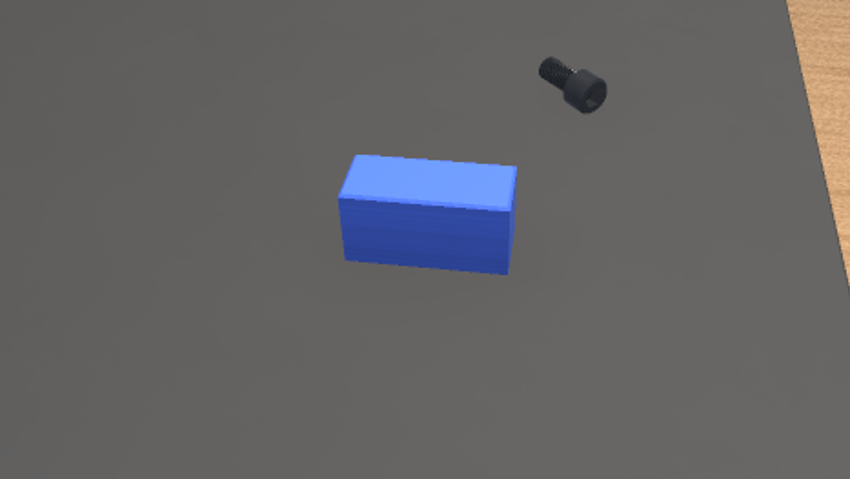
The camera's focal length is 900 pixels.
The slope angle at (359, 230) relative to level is 90°.
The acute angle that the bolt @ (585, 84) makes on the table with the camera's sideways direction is 57°.
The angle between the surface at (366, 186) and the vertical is 89°.
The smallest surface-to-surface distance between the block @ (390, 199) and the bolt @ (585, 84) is 11.8 cm.
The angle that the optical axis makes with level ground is 41°.
